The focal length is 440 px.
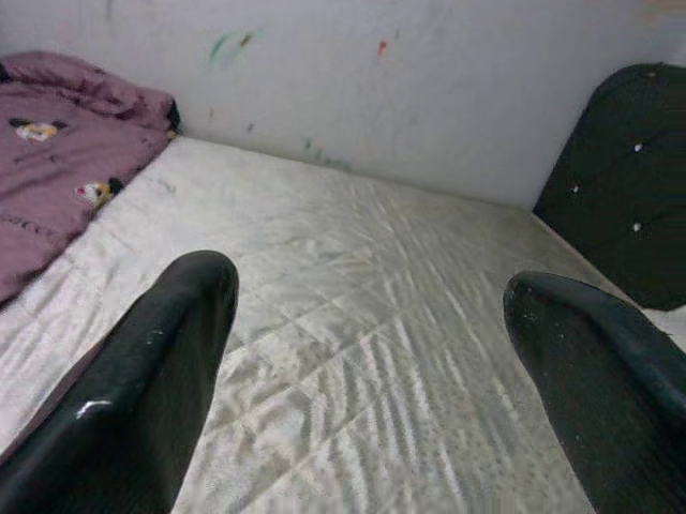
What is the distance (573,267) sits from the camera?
1.255 metres

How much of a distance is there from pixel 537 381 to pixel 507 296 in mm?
21

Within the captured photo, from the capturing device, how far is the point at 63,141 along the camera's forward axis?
0.985 m

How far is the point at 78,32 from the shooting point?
1157 mm

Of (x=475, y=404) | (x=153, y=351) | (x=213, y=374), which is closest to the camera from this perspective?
(x=153, y=351)

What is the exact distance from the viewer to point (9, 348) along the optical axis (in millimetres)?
537

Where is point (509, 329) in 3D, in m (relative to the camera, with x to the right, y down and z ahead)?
(0.039, 0.017, 0.102)

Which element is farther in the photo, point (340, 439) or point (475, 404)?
point (475, 404)

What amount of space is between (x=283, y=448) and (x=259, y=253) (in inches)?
17.10

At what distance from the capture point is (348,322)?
2.469ft

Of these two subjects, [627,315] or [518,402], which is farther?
[518,402]

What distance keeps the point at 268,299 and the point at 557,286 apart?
690mm

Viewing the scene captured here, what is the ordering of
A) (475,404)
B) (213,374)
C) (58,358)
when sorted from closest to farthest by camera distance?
1. (213,374)
2. (58,358)
3. (475,404)

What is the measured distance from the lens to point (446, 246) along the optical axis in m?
1.136

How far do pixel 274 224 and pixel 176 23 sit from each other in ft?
2.197

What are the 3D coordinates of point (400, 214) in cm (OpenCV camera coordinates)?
(15.4, -12.1, 123.7)

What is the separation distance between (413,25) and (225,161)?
670mm

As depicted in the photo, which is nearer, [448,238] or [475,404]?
[475,404]

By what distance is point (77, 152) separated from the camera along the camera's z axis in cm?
95.9

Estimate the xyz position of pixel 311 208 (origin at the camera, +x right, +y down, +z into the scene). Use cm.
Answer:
(-8.9, -12.5, 111.0)

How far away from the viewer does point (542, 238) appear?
1.392 meters

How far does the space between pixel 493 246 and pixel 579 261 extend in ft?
0.991

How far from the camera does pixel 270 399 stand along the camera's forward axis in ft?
1.877
